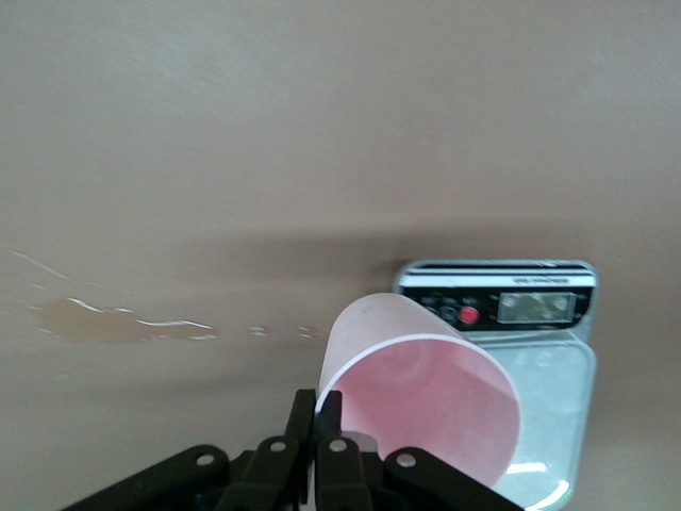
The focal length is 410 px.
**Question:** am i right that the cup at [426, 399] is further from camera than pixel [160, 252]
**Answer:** no

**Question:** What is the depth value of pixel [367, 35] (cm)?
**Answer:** around 25.1 cm

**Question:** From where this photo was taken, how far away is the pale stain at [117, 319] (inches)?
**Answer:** around 10.8 in

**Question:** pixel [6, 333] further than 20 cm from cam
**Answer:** yes

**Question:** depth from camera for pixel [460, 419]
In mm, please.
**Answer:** around 189 mm

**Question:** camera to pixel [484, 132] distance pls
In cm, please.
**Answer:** around 27.5 cm

